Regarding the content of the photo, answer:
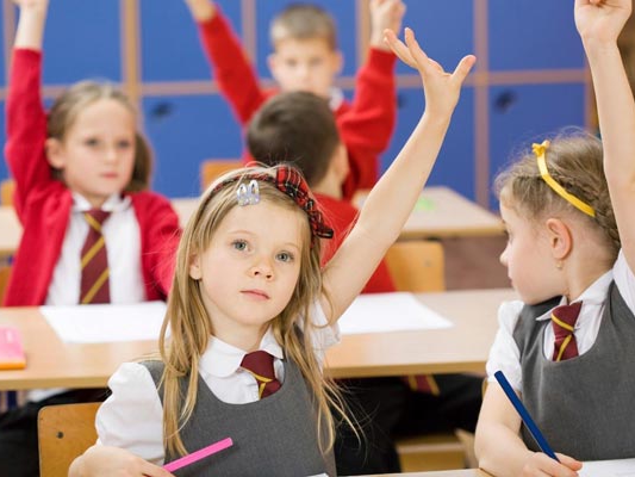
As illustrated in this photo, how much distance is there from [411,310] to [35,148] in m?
1.29

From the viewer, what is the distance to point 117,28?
423 inches

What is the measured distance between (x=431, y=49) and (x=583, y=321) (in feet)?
25.8

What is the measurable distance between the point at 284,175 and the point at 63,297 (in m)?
1.92

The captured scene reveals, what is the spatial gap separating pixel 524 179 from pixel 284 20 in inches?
191

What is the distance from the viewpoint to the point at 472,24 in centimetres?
1105

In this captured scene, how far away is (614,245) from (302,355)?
0.54 m

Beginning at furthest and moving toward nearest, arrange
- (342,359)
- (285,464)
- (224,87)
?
1. (224,87)
2. (342,359)
3. (285,464)

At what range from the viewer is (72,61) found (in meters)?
10.7

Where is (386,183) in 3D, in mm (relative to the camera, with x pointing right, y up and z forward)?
(117, 94, 3394)

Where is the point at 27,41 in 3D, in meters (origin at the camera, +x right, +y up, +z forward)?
(-0.75, 0.51, 5.23)

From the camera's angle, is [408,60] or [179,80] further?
[179,80]

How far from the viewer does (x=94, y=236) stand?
16.7 ft

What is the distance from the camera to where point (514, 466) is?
3.02 metres

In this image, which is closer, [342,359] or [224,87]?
[342,359]

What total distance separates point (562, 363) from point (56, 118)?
2528 mm

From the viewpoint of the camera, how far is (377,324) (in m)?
4.31

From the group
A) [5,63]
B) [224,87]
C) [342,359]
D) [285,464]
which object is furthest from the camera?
[5,63]

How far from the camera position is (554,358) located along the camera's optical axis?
321cm

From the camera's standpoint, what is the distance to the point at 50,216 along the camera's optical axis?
16.7 ft

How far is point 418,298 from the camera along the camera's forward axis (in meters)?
4.77

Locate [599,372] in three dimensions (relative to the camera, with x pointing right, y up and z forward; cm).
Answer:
(44, -21, 312)
